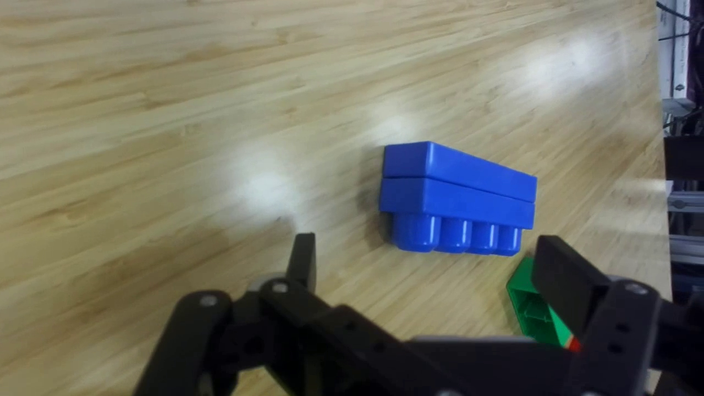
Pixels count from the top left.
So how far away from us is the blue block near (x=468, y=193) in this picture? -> 0.241 m
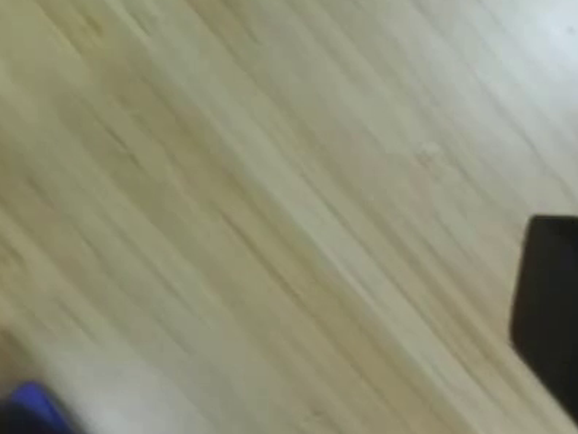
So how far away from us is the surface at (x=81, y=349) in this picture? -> 0.281 m
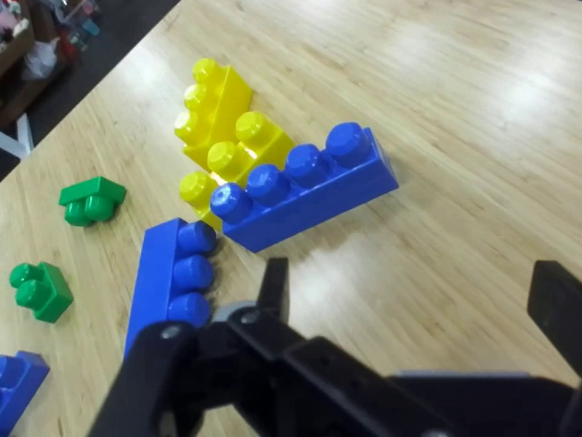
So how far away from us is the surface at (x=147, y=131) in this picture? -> 0.529 m
